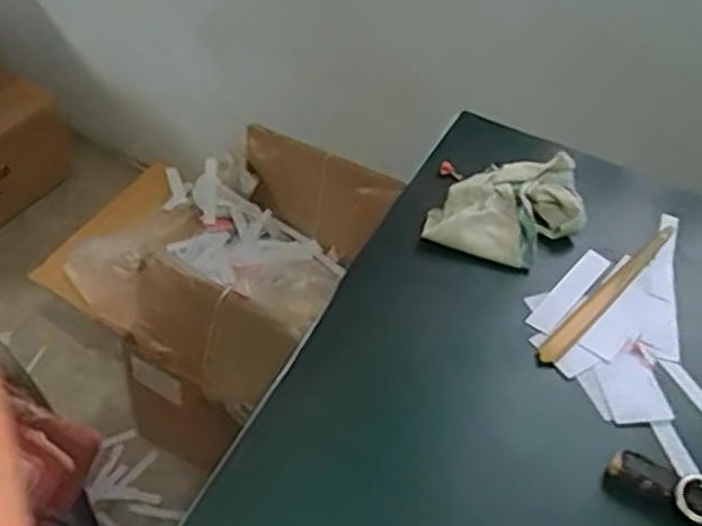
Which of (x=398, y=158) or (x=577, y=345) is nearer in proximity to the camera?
(x=577, y=345)

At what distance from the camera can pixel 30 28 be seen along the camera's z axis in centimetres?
162.1

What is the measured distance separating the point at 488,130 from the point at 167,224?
64.4cm

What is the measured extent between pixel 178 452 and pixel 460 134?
753 millimetres

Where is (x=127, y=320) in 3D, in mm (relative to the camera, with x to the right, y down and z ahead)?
(-306, 78, 1076)

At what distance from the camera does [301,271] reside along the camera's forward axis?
122.9cm

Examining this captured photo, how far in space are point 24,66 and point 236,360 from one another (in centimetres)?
99.0

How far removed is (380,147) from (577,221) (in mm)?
761

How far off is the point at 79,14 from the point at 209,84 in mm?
315

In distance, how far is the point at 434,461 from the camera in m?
0.529

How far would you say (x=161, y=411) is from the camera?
1.199 m

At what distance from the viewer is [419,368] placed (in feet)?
1.887

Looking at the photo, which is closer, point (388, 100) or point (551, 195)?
point (551, 195)

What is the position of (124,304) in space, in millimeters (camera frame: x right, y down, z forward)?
(-306, 56, 1064)

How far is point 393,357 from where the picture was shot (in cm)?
58.0

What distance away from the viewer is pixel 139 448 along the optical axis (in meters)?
1.289

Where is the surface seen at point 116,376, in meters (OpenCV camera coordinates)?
(-0.397, 0.192, 1.329)

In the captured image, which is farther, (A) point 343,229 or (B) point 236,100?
(B) point 236,100

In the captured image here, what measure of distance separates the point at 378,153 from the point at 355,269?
2.581ft

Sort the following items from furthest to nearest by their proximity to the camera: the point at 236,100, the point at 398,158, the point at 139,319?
the point at 236,100, the point at 398,158, the point at 139,319

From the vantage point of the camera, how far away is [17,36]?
5.363 feet

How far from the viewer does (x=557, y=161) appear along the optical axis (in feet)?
2.338

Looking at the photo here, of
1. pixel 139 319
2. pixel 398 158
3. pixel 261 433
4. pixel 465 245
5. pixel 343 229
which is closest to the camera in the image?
pixel 261 433
